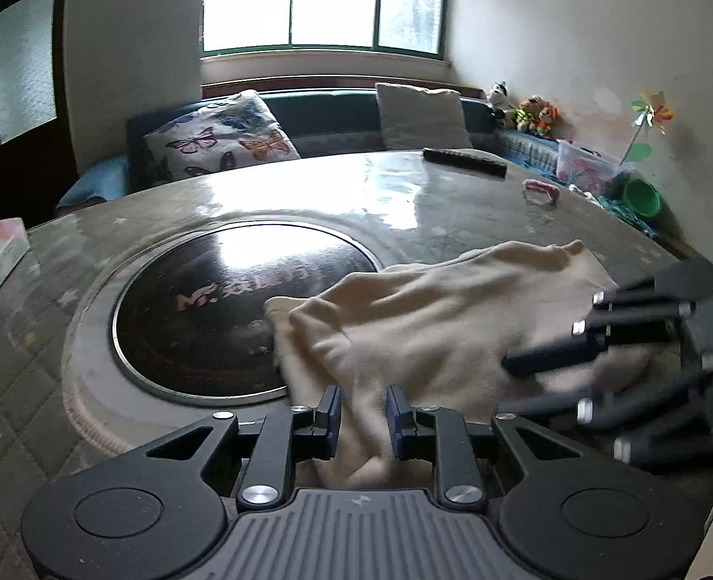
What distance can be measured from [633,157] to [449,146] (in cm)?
110.1

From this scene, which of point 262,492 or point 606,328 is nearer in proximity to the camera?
point 262,492

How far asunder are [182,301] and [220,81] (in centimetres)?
241.9

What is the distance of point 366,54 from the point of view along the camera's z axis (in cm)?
231.9

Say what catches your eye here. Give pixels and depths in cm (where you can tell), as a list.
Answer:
- dark remote control (463, 161): 61.3 cm
- blue sofa (323, 110): 176.6 cm
- dark circular inset plate (210, 307): 26.1 cm
- butterfly-print cushion (217, 133): 136.7 cm
- window (323, 12)
- plain pale cushion (420, 117): 187.6 cm

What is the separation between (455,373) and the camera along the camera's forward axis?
0.181 m

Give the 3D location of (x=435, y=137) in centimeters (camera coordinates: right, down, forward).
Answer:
(46.7, -91.6, 192.7)

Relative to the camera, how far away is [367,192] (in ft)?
1.502

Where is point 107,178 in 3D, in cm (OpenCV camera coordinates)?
(-97.1, -44.9, 106.8)

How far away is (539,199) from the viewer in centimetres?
50.2

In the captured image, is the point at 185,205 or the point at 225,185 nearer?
the point at 185,205

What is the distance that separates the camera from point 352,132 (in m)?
1.892

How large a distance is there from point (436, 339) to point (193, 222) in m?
0.321

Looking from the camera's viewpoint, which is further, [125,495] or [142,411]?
[142,411]

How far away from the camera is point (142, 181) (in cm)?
137.9

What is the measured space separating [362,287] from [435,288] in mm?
50

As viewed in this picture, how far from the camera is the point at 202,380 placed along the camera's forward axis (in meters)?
0.202

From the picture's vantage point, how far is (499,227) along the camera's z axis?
39.2 cm
